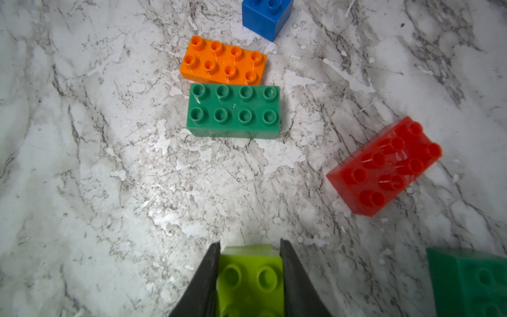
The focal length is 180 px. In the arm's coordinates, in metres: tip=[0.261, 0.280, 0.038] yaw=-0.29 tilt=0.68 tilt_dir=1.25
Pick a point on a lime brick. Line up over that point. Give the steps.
Lime brick: pixel (250, 266)
Spot straight below the gripper: (248, 254)
Gap right in the image ≈ 0.001 m
Gap up in the image ≈ 0.001 m
Image right, in the arm's axes = (cos(yaw), sin(yaw)) = (cos(-0.29), sin(-0.29)) = (0.958, -0.286)
Image up, in the arm's axes = (-sin(yaw), cos(yaw)) = (0.286, 0.958)
Move = gap right · image right + gap up · image up = 0.001 · (0.958, -0.286) + 0.001 · (0.286, 0.958) = (0.001, 0.001) m
Goal = tip + move = (0.261, 0.280) + (0.001, 0.001) = (0.262, 0.281) m
Distance to move = √(0.001² + 0.001²) = 0.001 m
Already lined up (within 0.02 m)? 0.001 < 0.02, so yes
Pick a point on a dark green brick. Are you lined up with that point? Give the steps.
Dark green brick: pixel (229, 110)
Spot straight below the gripper: (248, 254)
Gap right in the image ≈ -0.013 m
Gap up in the image ≈ 0.082 m
Image right, in the arm's axes = (cos(yaw), sin(yaw)) = (cos(-0.29), sin(-0.29)) = (0.958, -0.286)
Image up, in the arm's axes = (-sin(yaw), cos(yaw)) = (0.286, 0.958)
Move = gap right · image right + gap up · image up = -0.013 · (0.958, -0.286) + 0.082 · (0.286, 0.958) = (0.011, 0.082) m
Goal = tip + move = (0.261, 0.280) + (0.011, 0.082) = (0.272, 0.362) m
Distance to move = √(0.011² + 0.082²) = 0.083 m
Lined up (within 0.02 m)? 0.083 ≥ 0.02, so no
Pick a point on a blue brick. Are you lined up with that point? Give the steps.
Blue brick: pixel (266, 14)
Spot straight below the gripper: (248, 254)
Gap right in the image ≈ 0.013 m
Gap up in the image ≈ 0.156 m
Image right, in the arm's axes = (cos(yaw), sin(yaw)) = (cos(-0.29), sin(-0.29)) = (0.958, -0.286)
Image up, in the arm's axes = (-sin(yaw), cos(yaw)) = (0.286, 0.958)
Move = gap right · image right + gap up · image up = 0.013 · (0.958, -0.286) + 0.156 · (0.286, 0.958) = (0.057, 0.146) m
Goal = tip + move = (0.261, 0.280) + (0.057, 0.146) = (0.318, 0.426) m
Distance to move = √(0.057² + 0.146²) = 0.157 m
Lined up (within 0.02 m)? 0.157 ≥ 0.02, so no
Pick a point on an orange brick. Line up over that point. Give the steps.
Orange brick: pixel (215, 63)
Spot straight below the gripper: (248, 254)
Gap right in the image ≈ -0.026 m
Gap up in the image ≈ 0.123 m
Image right, in the arm's axes = (cos(yaw), sin(yaw)) = (cos(-0.29), sin(-0.29)) = (0.958, -0.286)
Image up, in the arm's axes = (-sin(yaw), cos(yaw)) = (0.286, 0.958)
Move = gap right · image right + gap up · image up = -0.026 · (0.958, -0.286) + 0.123 · (0.286, 0.958) = (0.010, 0.125) m
Goal = tip + move = (0.261, 0.280) + (0.010, 0.125) = (0.271, 0.405) m
Distance to move = √(0.010² + 0.125²) = 0.125 m
Already lined up (within 0.02 m)? 0.125 ≥ 0.02, so no
